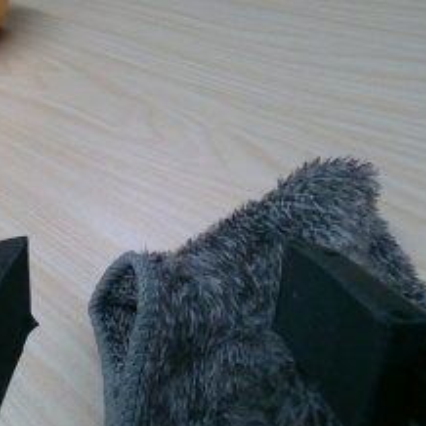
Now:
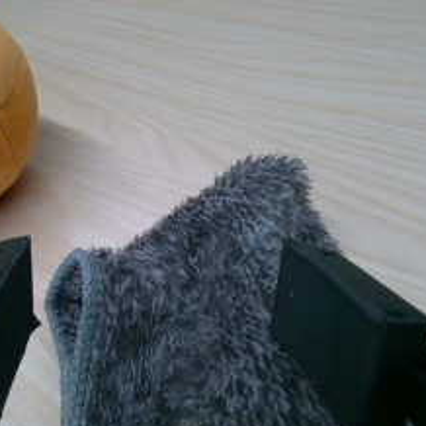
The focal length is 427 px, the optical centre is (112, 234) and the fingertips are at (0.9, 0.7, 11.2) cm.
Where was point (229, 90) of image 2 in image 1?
[280, 86]
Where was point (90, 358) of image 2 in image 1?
[143, 371]
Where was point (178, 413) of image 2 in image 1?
out of view
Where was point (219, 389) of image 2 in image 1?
[297, 420]
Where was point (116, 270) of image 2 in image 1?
[173, 277]
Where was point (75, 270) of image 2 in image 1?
[124, 274]
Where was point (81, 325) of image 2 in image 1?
[134, 335]
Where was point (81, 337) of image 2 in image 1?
[133, 347]
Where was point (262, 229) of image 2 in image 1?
[338, 241]
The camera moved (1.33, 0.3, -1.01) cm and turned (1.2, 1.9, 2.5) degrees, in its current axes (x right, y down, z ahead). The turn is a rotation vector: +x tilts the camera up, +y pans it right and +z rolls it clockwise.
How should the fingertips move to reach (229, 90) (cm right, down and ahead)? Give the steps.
Same point in image 1: (280, 86)
Lens distortion: small
With the camera's turn undone = (280, 86) rotated by (-1.2, -1.9, -2.5) degrees = (256, 91)
Disparity in x = 256 - 229 = 27 px
Pixels from centre = 256 - 112 = 144 px
Depth = (focal length * move right - pixels from centre * move ahead) / disparity = (427 * 1.33 - 144 * (-1.01)) / 27 = (567.91 - (-145.44)) / 27 = 713.35 / 27 = 26.4 cm
Right of the camera = (x - centre x) * depth / focal length = (229 - 112) * 26.4 / 427 = 7.2 cm
Down from the camera = (y - centre y) * depth / focal length = (90 - 234) * 26.4 / 427 = -8.9 cm
Offset = (right, down, depth) - fingertips = (7.2, -8.9, 26.4) - (0.9, 0.7, 11.2) = (6.3, -9.6, 15.2) cm
Would closing now pinch that exact spot? no
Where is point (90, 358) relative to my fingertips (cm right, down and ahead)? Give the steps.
Same point in image 1: (143, 371)
Lens distortion: small
With the camera's turn undone = (143, 371) rotated by (-1.2, -1.9, -2.5) degrees = (135, 379)
Disparity in x = 135 - 90 = 45 px
Pixels from centre = 135 - 112 = 23 px
Depth = (focal length * move right - pixels from centre * move ahead) / disparity = (427 * 1.33 - 23 * (-1.01)) / 45 = (567.91 - (-23.23)) / 45 = 591.14 / 45 = 13.1 cm
Right of the camera = (x - centre x) * depth / focal length = (90 - 112) * 13.1 / 427 = -0.7 cm
Down from the camera = (y - centre y) * depth / focal length = (358 - 234) * 13.1 / 427 = 3.8 cm
Offset = (right, down, depth) - fingertips = (-0.7, 3.8, 13.1) - (0.9, 0.7, 11.2) = (-1.6, 3.1, 1.9) cm
Would closing now pinch that exact spot? no
